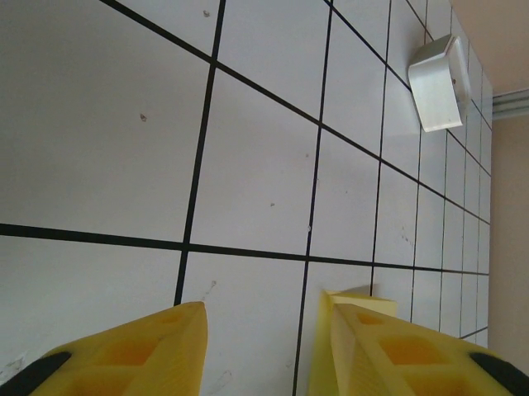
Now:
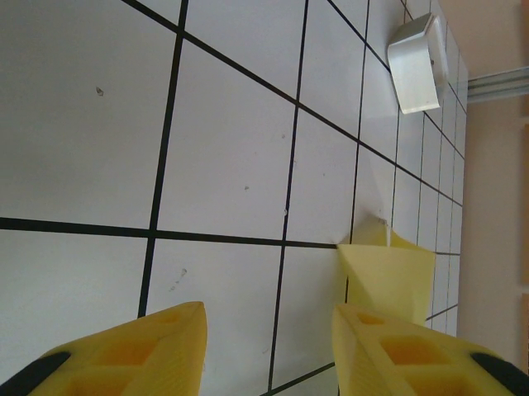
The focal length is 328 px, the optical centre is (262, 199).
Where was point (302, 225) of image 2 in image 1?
[325, 241]
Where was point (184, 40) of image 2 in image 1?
[217, 69]
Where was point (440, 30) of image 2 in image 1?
[461, 49]
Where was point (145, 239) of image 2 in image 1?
[179, 252]
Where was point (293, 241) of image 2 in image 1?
[317, 256]
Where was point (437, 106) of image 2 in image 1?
[460, 124]
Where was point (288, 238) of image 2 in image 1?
[311, 254]
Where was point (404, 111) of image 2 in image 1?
[426, 129]
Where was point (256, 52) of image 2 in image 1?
[282, 77]
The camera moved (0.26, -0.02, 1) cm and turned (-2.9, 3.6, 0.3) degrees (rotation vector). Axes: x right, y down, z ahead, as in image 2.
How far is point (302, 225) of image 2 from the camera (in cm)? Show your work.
Same point in image 1: (325, 241)
Lens distortion: small
Without the rotation = (325, 241) rotated by (2.9, -3.6, -0.3) degrees = (304, 224)
Disparity in x = 304 - 302 = 2 px, too small to triangulate
Depth by eye ≈ 24.2 cm
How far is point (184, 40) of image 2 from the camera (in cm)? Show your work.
Same point in image 1: (217, 69)
Lens distortion: small
Without the rotation = (217, 69) rotated by (2.9, -3.6, -0.3) degrees = (194, 48)
Disparity in x = 194 - 184 = 10 px
Pixels from centre = 194 - 262 = -68 px
Depth = (focal length * move right - pixels from centre * move ahead) / disparity = (328 * 0.26 - (-68) * 1) / 10 = (85.28 - (-68)) / 10 = 153.28 / 10 = 15.3 cm
